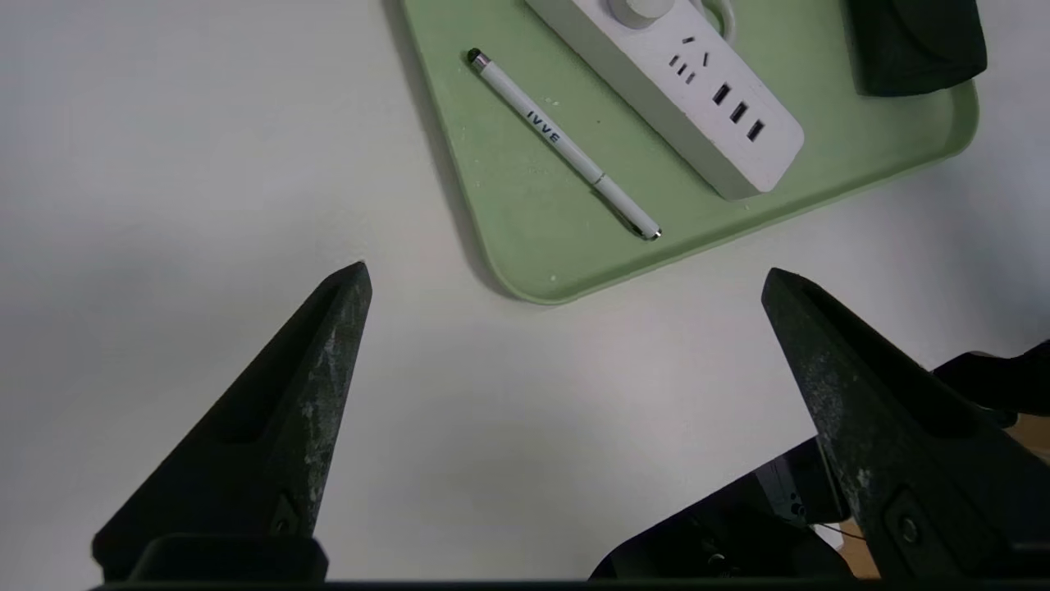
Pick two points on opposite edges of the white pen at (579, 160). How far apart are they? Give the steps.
True size ≈ 13.9 cm
Edges: (469, 51), (656, 237)
Apparent size = √((656 − 469)² + (237 − 51)²) = 264 px
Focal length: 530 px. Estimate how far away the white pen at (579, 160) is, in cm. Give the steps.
Distance = focal length × true size ÷ apparent size = 530 × 13.9 ÷ 264 = 27.9 cm
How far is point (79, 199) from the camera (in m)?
0.219
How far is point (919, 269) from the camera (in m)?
0.378
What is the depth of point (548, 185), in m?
0.284
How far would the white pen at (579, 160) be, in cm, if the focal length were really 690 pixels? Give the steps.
Distance = focal length × true size ÷ apparent size = 690 × 13.9 ÷ 264 = 36.3 cm
